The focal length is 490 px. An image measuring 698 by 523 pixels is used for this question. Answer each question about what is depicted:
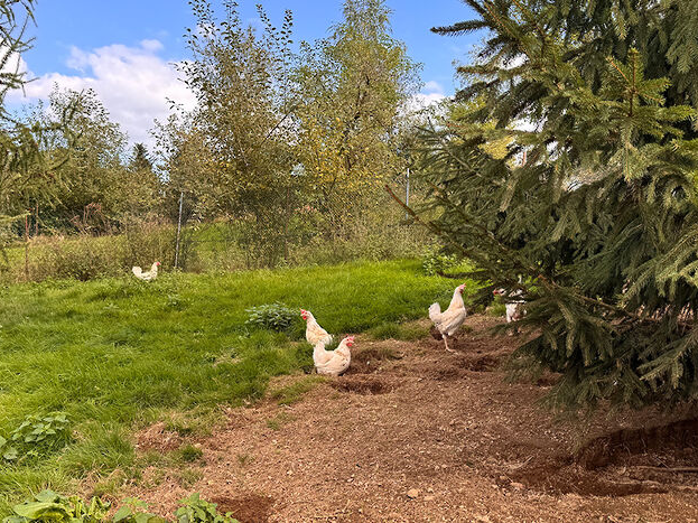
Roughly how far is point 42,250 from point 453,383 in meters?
11.1

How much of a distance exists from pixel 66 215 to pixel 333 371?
1879cm

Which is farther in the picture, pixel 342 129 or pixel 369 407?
pixel 342 129

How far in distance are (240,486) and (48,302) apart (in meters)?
6.79

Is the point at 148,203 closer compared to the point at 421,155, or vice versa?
the point at 421,155

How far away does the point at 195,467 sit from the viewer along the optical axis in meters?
3.19

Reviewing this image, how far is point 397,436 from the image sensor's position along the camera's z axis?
331cm

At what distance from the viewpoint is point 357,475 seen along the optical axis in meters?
2.84

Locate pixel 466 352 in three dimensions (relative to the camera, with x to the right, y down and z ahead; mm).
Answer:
(1247, 962, 5186)

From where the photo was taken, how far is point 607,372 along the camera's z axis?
2594mm

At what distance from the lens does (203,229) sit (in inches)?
499

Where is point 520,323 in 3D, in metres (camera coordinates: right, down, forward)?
(0.84, 0.30, 2.39)

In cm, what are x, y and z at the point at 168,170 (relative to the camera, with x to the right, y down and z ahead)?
(-547, -275, 1483)

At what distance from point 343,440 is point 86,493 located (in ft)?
5.17

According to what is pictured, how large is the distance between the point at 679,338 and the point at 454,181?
1638 millimetres

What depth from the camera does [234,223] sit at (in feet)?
39.6

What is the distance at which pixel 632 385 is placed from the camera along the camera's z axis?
2.42 m

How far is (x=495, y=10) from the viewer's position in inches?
79.5

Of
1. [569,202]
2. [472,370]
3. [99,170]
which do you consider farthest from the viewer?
[99,170]

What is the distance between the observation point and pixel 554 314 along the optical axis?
90.5 inches

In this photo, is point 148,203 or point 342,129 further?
point 148,203

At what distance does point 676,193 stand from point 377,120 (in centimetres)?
1243

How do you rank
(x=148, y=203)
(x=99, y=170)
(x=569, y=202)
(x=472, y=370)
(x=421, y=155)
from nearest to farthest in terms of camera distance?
(x=569, y=202) < (x=421, y=155) < (x=472, y=370) < (x=148, y=203) < (x=99, y=170)
